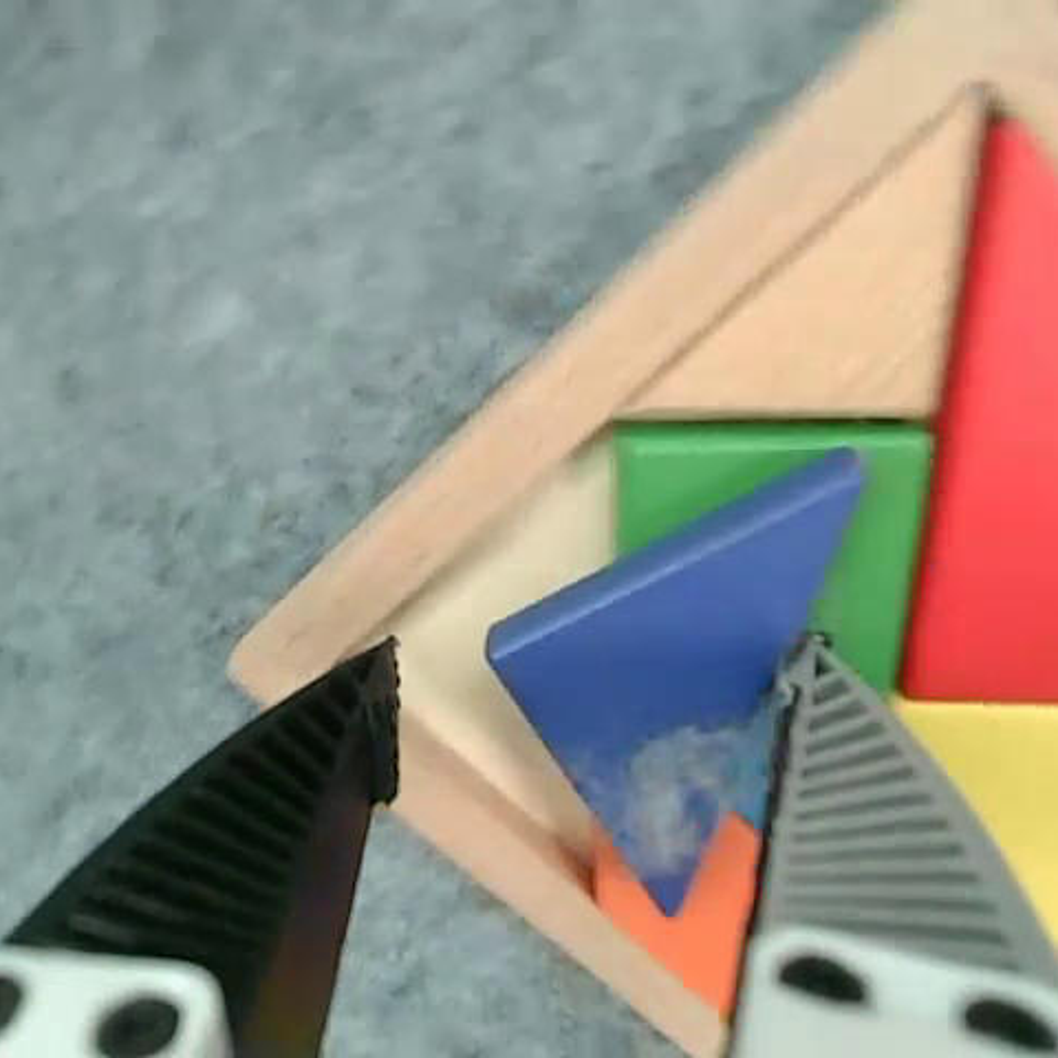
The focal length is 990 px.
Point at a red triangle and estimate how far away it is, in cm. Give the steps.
Location: (1026, 616)
Endpoints: (1022, 700), (1031, 145)
Apparent span = √((1031 − 1022)² + (700 − 145)²) = 555 px
Actual span ≈ 6.7 cm
Distance from the camera = focal length × actual span / apparent span = 990 × 6.7 / 555 = 12.0 cm
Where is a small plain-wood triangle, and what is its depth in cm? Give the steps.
Location: (845, 331)
Endpoints: (802, 251), (935, 398)
Apparent span = √((935 − 802)² + (398 − 251)²) = 198 px
Actual span ≈ 2.3 cm
Distance from the camera = focal length × actual span / apparent span = 990 × 2.3 / 198 = 11.5 cm
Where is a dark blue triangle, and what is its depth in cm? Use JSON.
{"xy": [640, 671], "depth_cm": 12.2}
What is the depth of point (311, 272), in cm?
12.1
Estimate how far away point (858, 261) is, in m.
0.11
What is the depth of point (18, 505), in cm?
13.6
